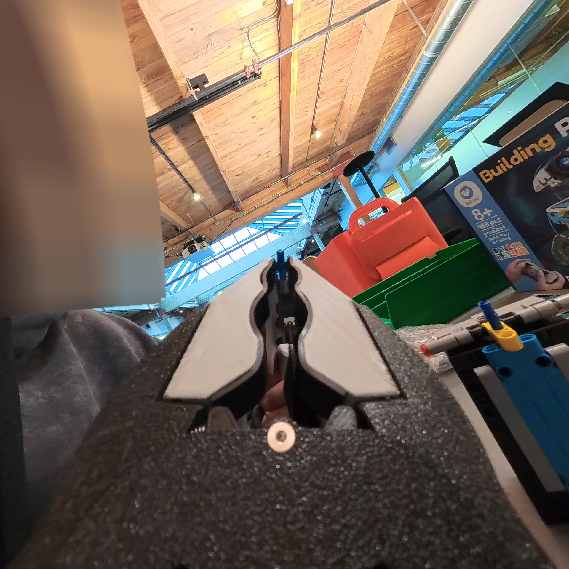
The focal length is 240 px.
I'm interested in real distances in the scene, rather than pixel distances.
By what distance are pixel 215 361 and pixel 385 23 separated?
426.9 cm

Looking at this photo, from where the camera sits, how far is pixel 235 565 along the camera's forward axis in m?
0.036

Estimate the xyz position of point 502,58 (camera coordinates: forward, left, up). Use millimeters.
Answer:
(3229, -2944, 3060)

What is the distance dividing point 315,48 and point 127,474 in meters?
4.156

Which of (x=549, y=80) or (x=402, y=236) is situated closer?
(x=402, y=236)

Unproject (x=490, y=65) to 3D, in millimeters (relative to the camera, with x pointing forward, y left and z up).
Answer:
(3292, -2842, 3022)

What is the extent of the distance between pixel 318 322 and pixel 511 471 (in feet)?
0.668

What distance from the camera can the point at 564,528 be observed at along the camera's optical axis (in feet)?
0.422

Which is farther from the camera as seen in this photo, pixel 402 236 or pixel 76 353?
pixel 402 236

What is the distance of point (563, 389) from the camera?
11.7 cm

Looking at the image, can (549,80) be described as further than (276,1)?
Yes

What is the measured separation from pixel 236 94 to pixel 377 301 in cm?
350.3

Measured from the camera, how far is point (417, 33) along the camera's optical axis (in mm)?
3504

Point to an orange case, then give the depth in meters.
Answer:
(385,246), 0.672 meters

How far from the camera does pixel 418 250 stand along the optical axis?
67.7 cm

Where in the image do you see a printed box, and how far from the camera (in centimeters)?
(523, 231), 35.4 centimeters

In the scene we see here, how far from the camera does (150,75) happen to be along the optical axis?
2359 millimetres

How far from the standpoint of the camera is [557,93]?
4.018 ft

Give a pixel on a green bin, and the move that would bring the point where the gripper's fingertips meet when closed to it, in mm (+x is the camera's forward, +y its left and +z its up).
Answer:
(431,289), offset (291, -274, -25)

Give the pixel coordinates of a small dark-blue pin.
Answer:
[280, 255]

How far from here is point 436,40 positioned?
272.1cm
